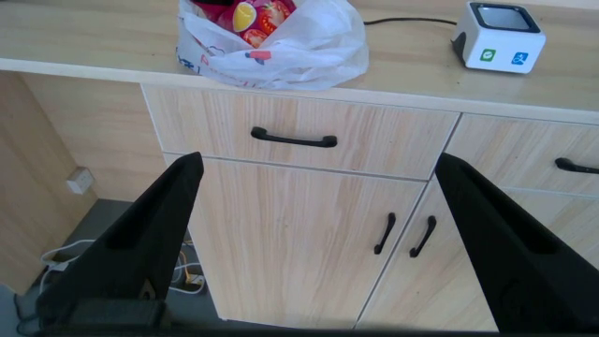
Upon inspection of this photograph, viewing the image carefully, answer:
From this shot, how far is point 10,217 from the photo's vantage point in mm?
1007

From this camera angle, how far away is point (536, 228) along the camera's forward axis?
87mm

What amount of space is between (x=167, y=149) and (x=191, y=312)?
80.5 cm

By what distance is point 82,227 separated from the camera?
1.28m

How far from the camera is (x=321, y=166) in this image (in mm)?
505

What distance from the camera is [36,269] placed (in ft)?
3.71

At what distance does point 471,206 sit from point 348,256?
1.999ft

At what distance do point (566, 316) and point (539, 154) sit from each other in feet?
1.60

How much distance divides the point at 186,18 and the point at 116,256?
0.38 metres

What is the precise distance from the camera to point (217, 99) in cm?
43.7

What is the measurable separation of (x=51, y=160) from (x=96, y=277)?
1.36 meters

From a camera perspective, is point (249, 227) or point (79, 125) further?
point (79, 125)

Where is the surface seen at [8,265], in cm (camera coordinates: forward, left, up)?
(102.8, 99.6, -30.1)

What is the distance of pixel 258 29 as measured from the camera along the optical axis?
0.39 metres

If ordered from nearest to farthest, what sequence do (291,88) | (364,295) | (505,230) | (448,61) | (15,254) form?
1. (505,230)
2. (291,88)
3. (448,61)
4. (364,295)
5. (15,254)

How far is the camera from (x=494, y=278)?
90mm

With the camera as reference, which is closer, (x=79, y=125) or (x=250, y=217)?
(x=250, y=217)

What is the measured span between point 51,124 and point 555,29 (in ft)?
4.90

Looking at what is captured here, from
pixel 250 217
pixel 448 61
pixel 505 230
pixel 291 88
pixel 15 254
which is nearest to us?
pixel 505 230

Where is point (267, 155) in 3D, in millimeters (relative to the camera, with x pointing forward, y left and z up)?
(502, 57, 33)

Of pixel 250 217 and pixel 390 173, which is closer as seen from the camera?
pixel 390 173

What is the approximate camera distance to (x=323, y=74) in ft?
1.26

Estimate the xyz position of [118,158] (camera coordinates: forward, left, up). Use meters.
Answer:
(1.191, 0.723, 0.069)
